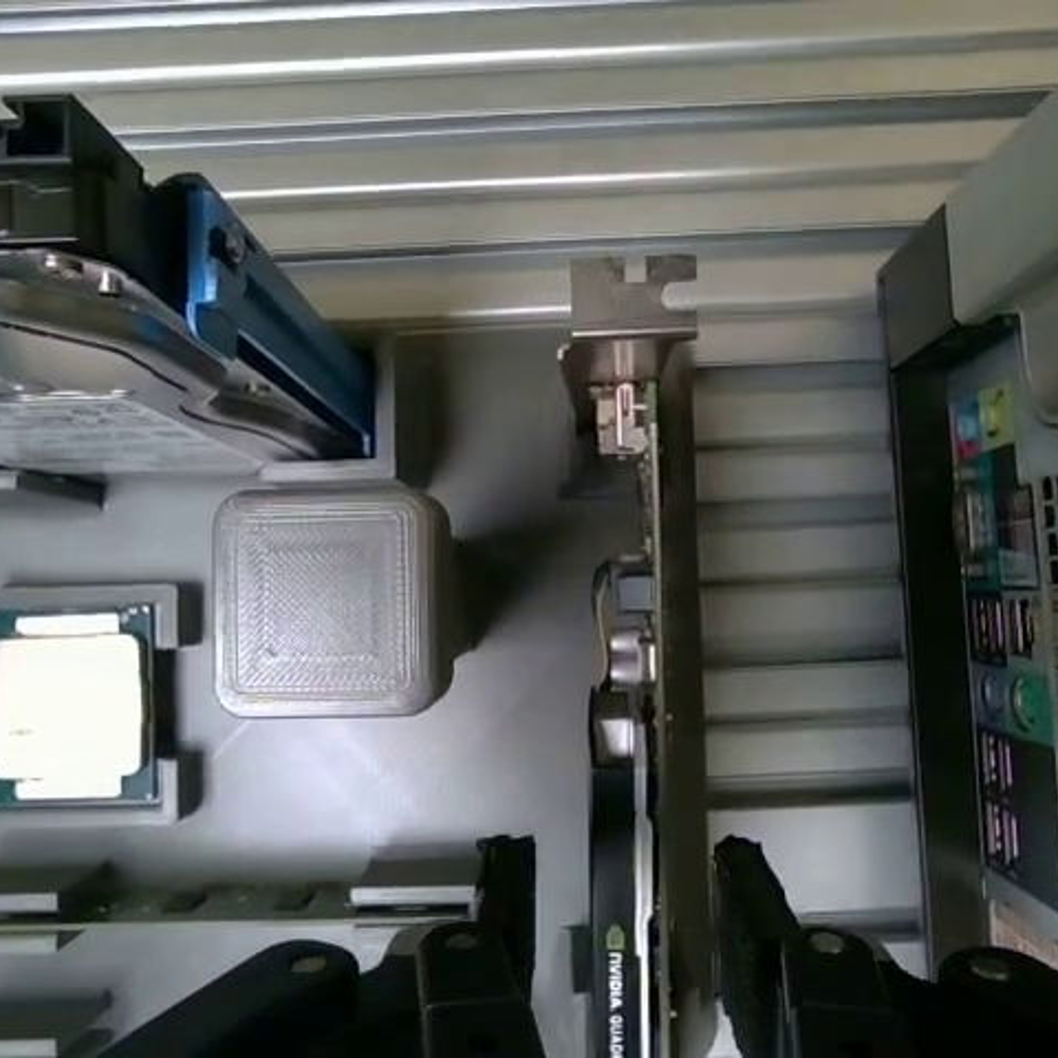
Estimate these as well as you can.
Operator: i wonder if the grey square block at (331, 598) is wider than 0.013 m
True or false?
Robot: true
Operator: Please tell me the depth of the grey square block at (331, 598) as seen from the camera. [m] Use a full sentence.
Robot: The z-distance from the camera to the grey square block at (331, 598) is 0.106 m.
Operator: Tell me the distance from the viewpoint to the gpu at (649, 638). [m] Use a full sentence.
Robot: Along the camera's viewing axis, the gpu at (649, 638) is 0.170 m out.
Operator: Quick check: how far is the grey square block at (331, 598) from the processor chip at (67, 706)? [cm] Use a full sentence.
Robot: The Euclidean distance from the grey square block at (331, 598) to the processor chip at (67, 706) measures 16.6 cm.
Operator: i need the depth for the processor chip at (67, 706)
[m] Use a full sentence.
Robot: From where the picture was taken, the processor chip at (67, 706) is about 0.231 m away.
